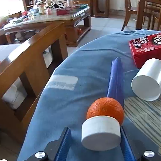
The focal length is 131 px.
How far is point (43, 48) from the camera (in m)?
0.818
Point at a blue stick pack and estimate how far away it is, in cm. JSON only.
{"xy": [116, 79], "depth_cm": 18.4}
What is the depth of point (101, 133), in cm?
10.0
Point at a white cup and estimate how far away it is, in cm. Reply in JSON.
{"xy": [150, 81], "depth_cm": 15.4}
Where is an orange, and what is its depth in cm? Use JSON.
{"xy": [105, 109], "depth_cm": 12.2}
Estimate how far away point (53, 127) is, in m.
0.145
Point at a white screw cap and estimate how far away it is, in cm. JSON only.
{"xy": [101, 134], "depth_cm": 10.0}
